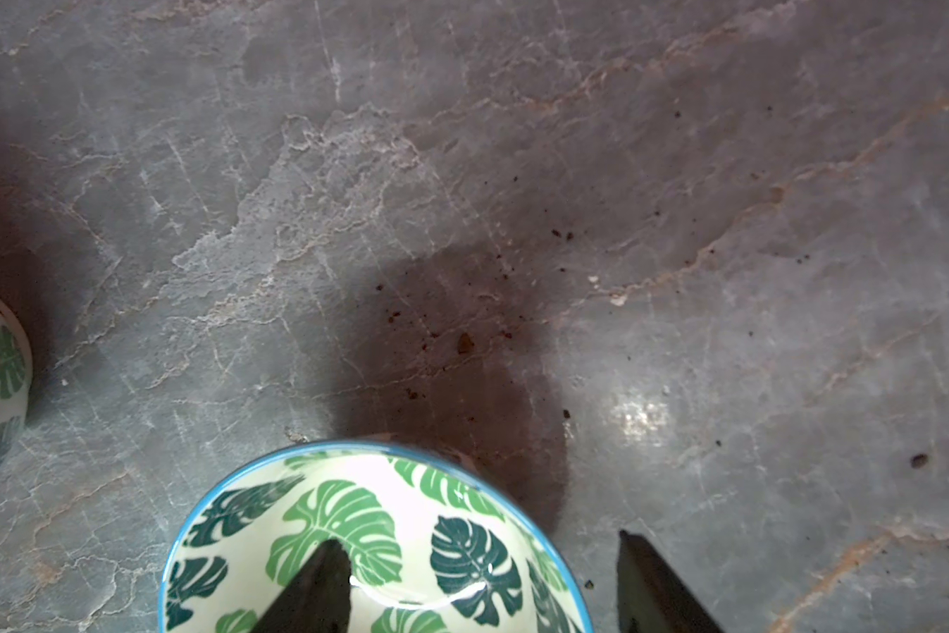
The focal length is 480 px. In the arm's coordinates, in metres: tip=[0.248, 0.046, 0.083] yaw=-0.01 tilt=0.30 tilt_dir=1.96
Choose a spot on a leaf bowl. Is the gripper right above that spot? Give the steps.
Leaf bowl: at (320, 512)
Going straight down, the gripper lands at: (502, 411)
Gap right in the image ≈ -0.063 m
Gap up in the image ≈ -0.033 m
Image right, in the arm's axes = (cos(yaw), sin(yaw)) = (cos(-0.01), sin(-0.01)) = (1.000, -0.010)
Image up, in the arm's axes = (-sin(yaw), cos(yaw)) = (0.010, 1.000)
Move = gap right × image right + gap up × image up = -0.063 × (1.000, -0.010) + (-0.033) × (0.010, 1.000) = (-0.063, -0.032) m
New position = tip + move = (0.248, 0.046) + (-0.063, -0.032) = (0.185, 0.014) m
Length of the move = √((-0.063)² + (-0.032)²) = 0.071 m
Lined up (within 0.02 m)? 0.071 ≥ 0.02, so no
